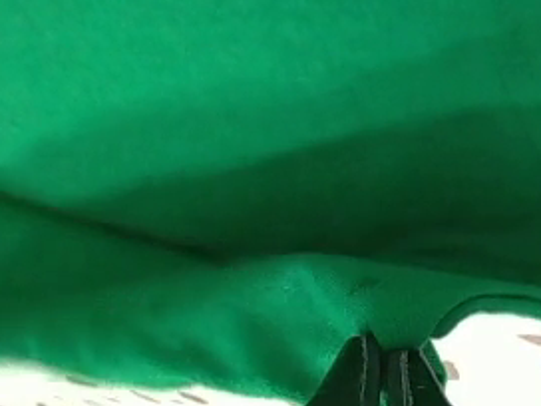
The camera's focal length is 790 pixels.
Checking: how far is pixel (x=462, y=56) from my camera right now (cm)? roughly 14.3 centimetres
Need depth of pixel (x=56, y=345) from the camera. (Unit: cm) roughly 26.5 centimetres
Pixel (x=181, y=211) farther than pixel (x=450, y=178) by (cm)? roughly 5.1 centimetres
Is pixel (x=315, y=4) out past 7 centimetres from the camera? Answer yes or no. yes
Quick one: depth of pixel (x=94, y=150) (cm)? roughly 21.2 centimetres
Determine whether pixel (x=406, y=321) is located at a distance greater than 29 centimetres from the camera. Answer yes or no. no
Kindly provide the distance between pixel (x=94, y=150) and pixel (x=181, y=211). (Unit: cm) roughly 2.8 centimetres
